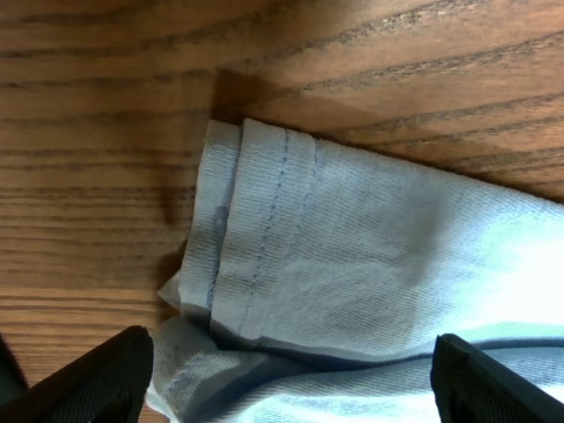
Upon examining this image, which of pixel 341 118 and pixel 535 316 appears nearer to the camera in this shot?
pixel 341 118

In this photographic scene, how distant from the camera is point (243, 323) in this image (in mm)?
114

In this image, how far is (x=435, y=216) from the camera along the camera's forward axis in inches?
3.76

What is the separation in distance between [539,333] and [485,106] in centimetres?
8.0

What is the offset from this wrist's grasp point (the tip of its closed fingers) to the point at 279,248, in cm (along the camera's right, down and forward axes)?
(-0.3, -2.4, 0.5)

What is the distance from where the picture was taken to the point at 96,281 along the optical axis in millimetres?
125

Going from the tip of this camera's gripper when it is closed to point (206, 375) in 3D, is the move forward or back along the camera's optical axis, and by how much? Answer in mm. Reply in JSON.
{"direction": "forward", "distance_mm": 21}

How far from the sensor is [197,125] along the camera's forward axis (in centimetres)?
9.0

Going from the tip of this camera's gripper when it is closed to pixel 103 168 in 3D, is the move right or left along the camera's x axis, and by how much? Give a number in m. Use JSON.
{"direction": "left", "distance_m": 0.048}

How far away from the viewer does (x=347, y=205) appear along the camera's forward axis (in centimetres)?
9.4

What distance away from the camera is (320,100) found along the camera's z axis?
0.086 m

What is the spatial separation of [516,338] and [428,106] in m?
0.085

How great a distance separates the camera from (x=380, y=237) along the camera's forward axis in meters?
0.099

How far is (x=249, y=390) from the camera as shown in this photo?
0.118 metres

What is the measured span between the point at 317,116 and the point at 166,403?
0.099 m

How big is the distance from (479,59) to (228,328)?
0.096 m

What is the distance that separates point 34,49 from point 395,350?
122mm

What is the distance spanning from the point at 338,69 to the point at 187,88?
3.3 centimetres

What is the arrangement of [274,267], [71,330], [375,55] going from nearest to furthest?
[375,55] < [274,267] < [71,330]

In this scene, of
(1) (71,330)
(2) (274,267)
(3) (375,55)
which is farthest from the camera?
(1) (71,330)

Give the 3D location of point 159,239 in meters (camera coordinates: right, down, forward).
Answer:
(-0.036, 0.008, 0.113)

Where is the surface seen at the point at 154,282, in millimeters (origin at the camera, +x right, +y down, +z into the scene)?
(-41, 23, 125)

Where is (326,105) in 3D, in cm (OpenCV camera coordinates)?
(1.0, -2.4, 8.6)

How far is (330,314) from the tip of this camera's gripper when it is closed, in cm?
2.1

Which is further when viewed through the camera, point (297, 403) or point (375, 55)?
point (297, 403)

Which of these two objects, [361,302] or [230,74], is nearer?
[230,74]

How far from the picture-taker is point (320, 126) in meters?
0.089
